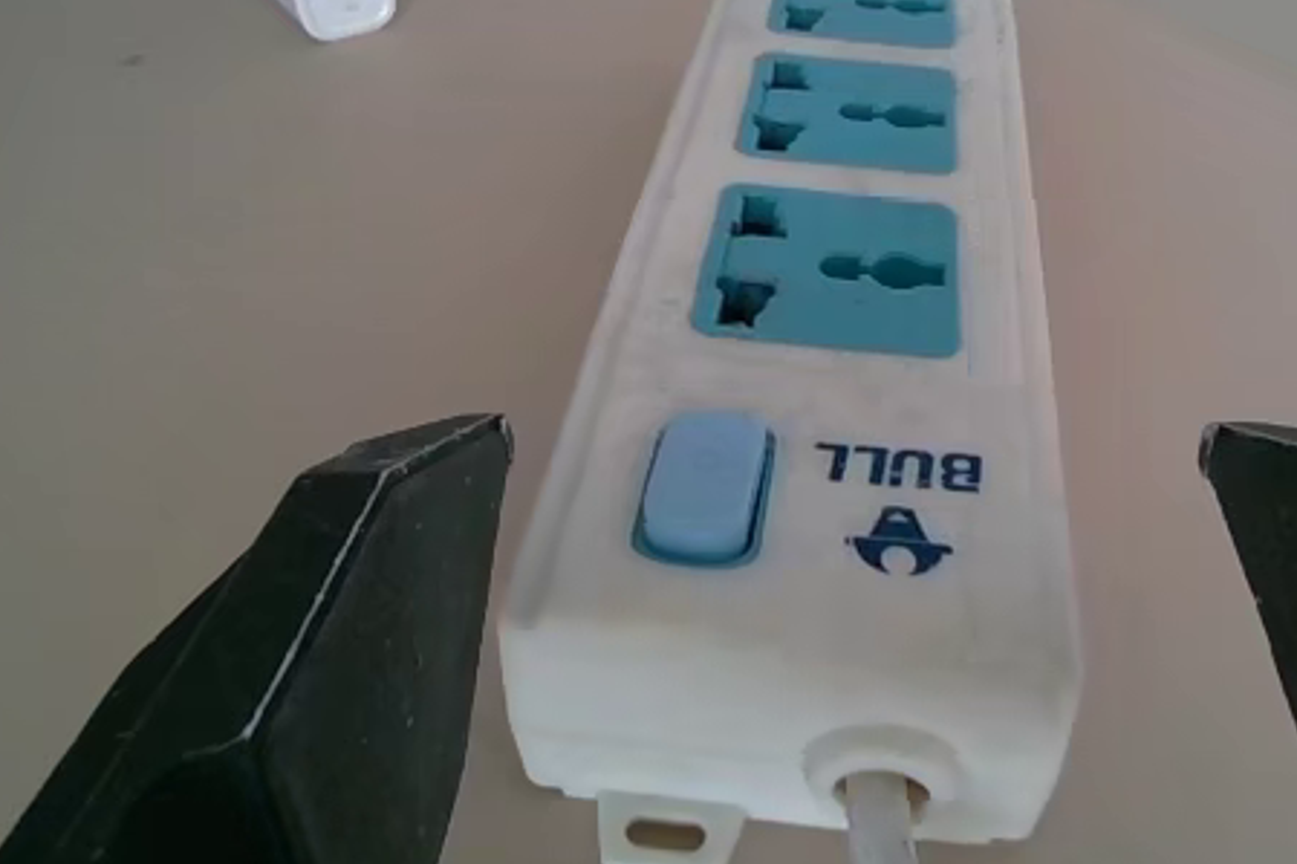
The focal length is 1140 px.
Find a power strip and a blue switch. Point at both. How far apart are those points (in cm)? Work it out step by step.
Power strip: at (792, 576), depth ≈ 11.0 cm
Blue switch: at (709, 475), depth ≈ 11.5 cm
Difference across the image ≈ 1.2 cm
Depth difference = 11.5 − 11.0 = 0.5 cm
Straight-line distance = √(difference across the image² + depth difference²) = √(1.2² + 0.5²) = 1.3 cm
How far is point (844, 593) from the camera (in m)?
0.11
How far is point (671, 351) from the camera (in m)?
0.13
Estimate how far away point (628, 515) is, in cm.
11.4
